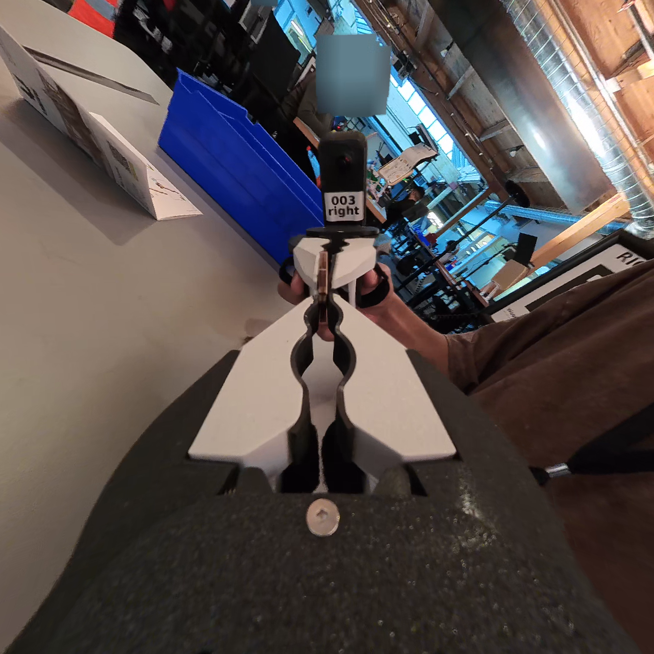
What's the depth to point (55, 570)? Answer: 4.7 inches
Can you tell how far point (22, 428) is from the camera? Answer: 5.4 inches
For this photo, is point (19, 95) or point (583, 31) closer to the camera? Answer: point (19, 95)
How far off is point (22, 428) from point (19, 95)? Answer: 13.8 inches
which one closer to camera, point (574, 2) or point (594, 524)? Answer: point (594, 524)
Report the depth value at point (29, 293). Answer: 6.9 inches
Calculate the distance from point (574, 2) to point (594, 524). Answer: 182.3 inches
Next, the distance between point (583, 31) and point (55, 570). Answer: 190.2 inches
